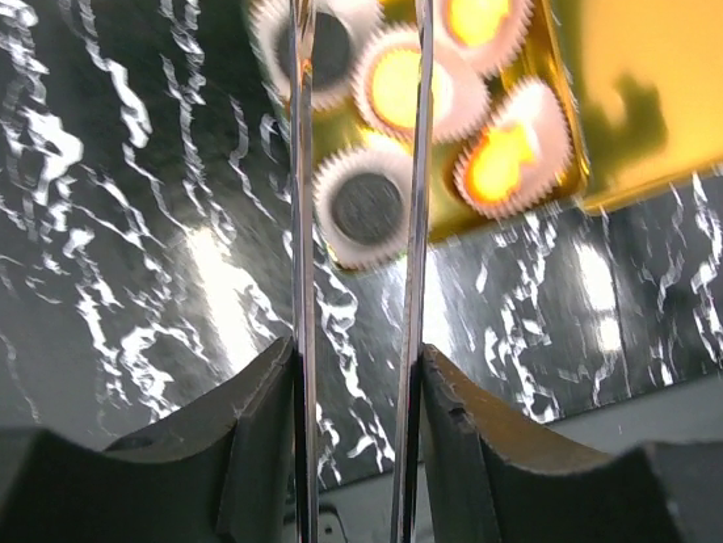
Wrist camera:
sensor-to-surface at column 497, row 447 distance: 7 cm
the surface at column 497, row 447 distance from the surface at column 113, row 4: 36 cm
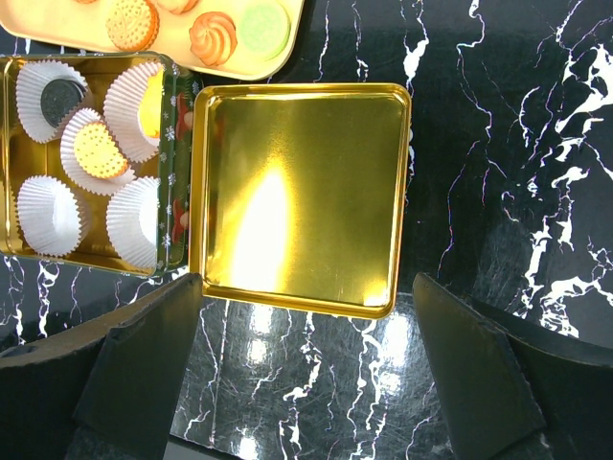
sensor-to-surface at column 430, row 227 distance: 28 cm
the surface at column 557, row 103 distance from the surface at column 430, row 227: 12 cm
